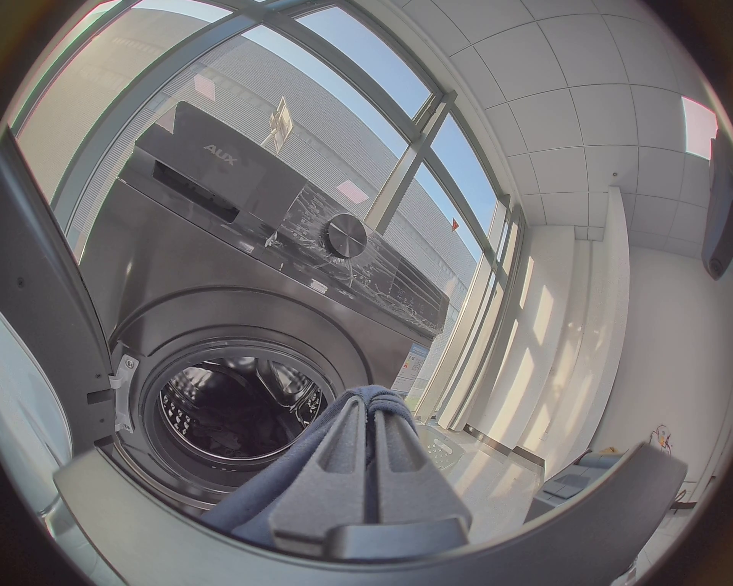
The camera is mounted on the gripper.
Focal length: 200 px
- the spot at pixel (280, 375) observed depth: 53.9 centimeters
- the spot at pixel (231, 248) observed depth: 19.1 centimeters
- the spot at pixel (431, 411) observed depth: 174.2 centimeters
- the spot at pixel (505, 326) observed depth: 208.1 centimeters
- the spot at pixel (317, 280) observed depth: 24.9 centimeters
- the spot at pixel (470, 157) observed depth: 164.3 centimeters
